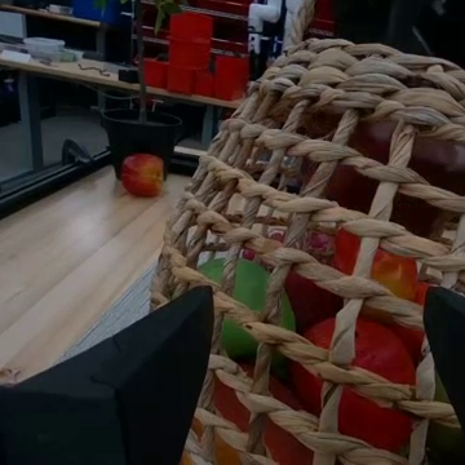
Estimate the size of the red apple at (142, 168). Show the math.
Real size: about 6.1 cm
Edges: (142, 154), (142, 195)
Size in pixels = 195 - 154 = 41 px
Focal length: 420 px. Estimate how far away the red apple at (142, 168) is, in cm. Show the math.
Depth = focal length * real size / size in pixels = 420 * 6.1 / 41 = 62.5 cm
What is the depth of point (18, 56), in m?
2.478
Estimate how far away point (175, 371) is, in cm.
7.8
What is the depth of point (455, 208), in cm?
14.1
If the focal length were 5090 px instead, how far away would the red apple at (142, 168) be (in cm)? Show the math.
Depth = focal length * real size / size in pixels = 5090 * 6.1 / 41 = 757.3 cm
